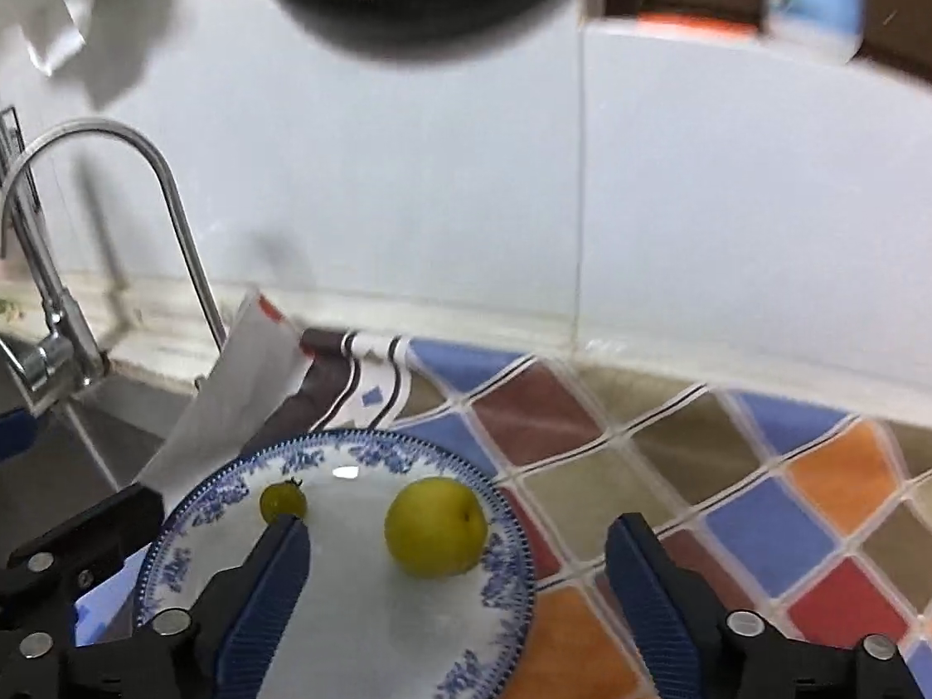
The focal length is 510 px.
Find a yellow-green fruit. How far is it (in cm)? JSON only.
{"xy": [434, 518], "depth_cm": 23.2}
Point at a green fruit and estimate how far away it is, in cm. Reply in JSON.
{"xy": [286, 496], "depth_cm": 27.3}
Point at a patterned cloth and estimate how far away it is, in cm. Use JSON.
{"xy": [844, 526], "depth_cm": 24.0}
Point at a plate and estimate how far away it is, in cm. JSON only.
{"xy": [388, 664], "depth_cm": 21.1}
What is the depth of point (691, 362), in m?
0.300
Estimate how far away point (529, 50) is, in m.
0.231
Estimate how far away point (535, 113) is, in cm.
25.3
